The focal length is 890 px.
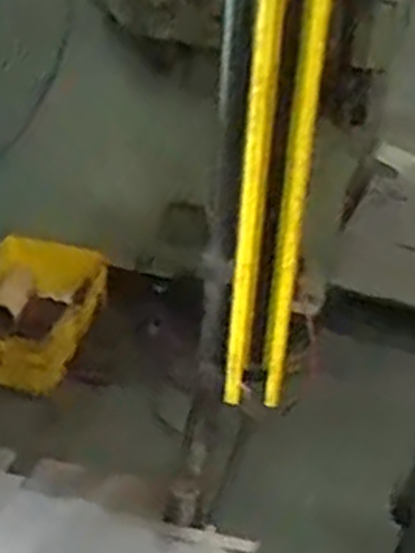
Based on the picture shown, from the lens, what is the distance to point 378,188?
285.5 centimetres

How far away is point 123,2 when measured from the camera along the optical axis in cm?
218.6

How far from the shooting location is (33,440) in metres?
2.479

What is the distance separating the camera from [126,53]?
2.201 meters

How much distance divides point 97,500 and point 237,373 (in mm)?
168

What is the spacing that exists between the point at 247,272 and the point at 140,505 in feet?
0.739

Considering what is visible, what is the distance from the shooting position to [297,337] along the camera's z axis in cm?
223.8

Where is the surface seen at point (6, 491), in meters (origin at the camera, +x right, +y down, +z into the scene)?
(-0.172, 0.185, 0.753)

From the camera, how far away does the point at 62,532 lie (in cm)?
71.1

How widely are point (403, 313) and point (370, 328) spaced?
0.526ft

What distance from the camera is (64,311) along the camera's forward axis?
251.3 cm

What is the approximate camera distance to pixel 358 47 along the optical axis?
7.011 feet

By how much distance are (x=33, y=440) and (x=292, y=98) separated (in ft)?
6.460

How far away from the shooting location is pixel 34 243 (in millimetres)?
2887

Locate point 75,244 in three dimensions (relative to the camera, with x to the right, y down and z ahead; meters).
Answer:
(-0.428, -0.101, 2.885)

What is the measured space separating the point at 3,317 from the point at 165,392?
0.481 m

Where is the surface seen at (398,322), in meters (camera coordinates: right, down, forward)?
(0.531, 0.130, 2.498)

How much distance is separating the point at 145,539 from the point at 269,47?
0.395 metres
